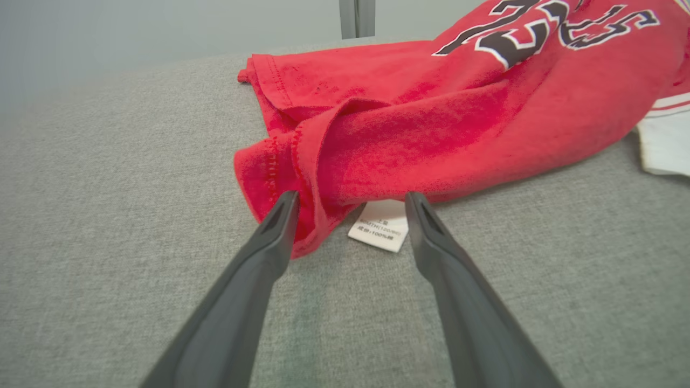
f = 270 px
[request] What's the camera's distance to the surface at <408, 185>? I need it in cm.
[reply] 12.4
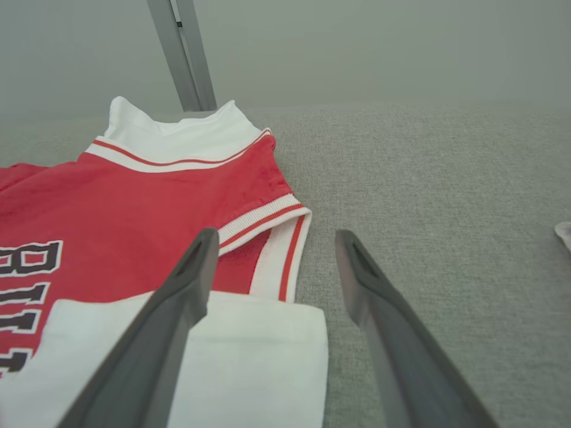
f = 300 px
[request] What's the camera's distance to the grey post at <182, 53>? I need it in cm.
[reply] 55.0
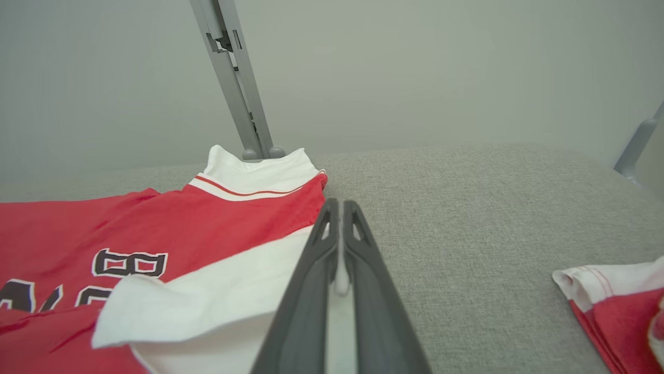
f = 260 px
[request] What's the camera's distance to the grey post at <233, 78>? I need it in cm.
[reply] 55.6
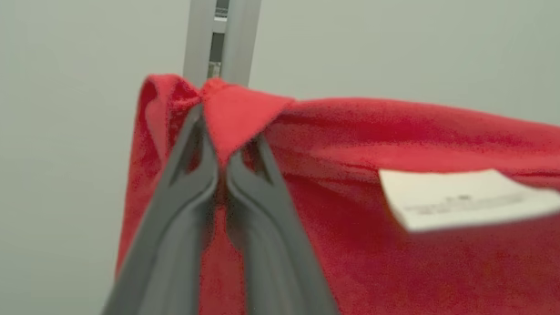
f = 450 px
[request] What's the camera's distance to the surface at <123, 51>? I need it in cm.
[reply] 48.2
